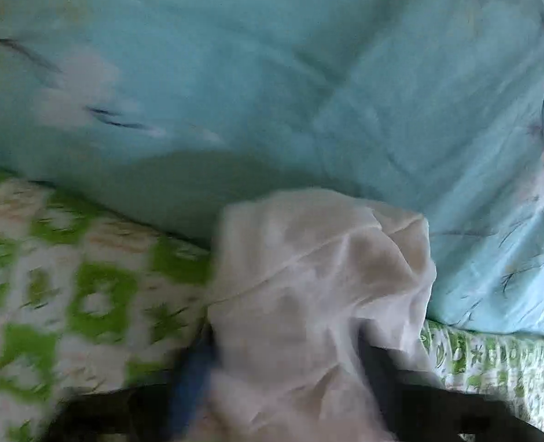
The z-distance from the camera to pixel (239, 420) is 9 cm.
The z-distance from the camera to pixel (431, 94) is 9 cm.
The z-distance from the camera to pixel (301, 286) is 10 cm.
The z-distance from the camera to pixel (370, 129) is 11 cm.
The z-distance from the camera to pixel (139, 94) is 9 cm.
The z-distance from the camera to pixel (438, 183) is 12 cm.
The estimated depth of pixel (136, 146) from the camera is 11 cm.
